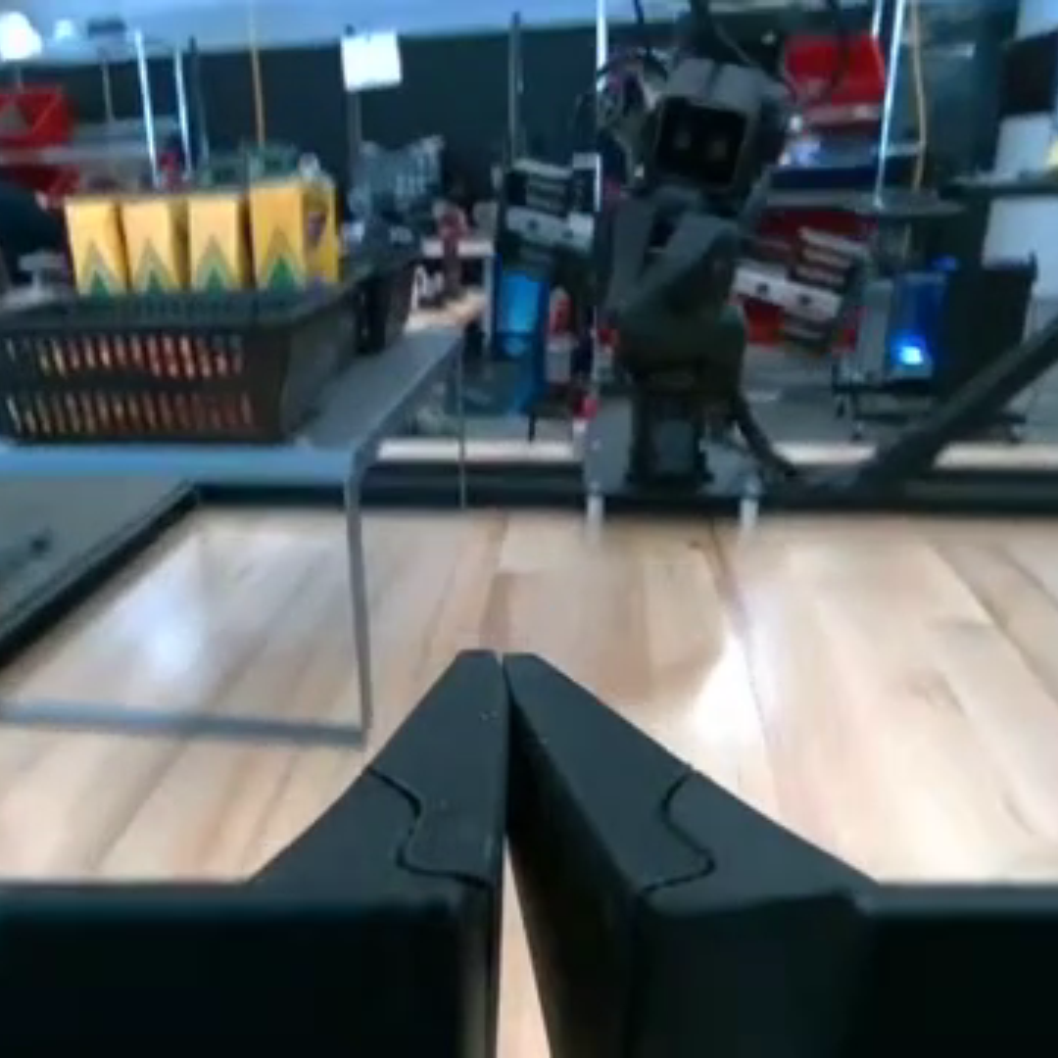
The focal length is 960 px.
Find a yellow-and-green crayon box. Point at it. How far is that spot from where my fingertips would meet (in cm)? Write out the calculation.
Where the fingertips would meet: pixel (504, 704), depth ≈ 11.0 cm
Yellow-and-green crayon box: pixel (216, 207), depth ≈ 47.4 cm
Ahead = object depth - fingertip depth = 47.4 - 11.0 = 36.4 cm
Right of the fingertips ≈ -11.0 cm
Down from the fingertips ≈ -18.4 cm
Distance = sqrt(ahead^2 + right^2 + down^2) = sqrt(36.4^2 + (-11.0)^2 + (-18.4)^2) = 42.2 cm
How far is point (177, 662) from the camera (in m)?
0.512
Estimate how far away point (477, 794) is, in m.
0.071
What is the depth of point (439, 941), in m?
0.035
